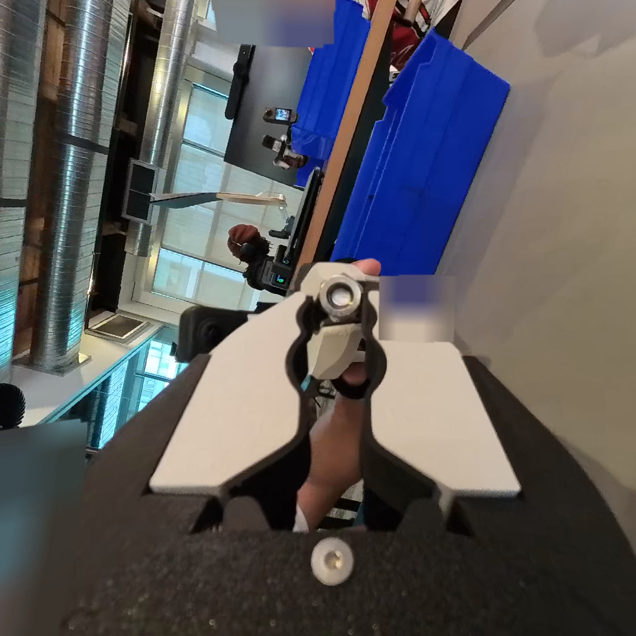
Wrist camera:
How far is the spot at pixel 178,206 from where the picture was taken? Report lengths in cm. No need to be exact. approximately 136 cm
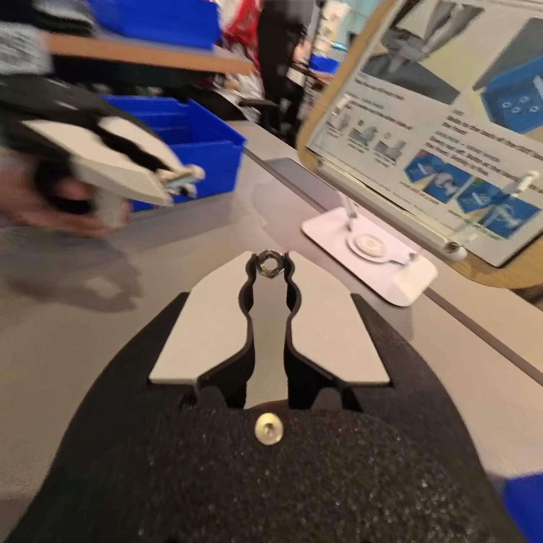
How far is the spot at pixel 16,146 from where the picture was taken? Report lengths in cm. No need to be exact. approximately 14 cm
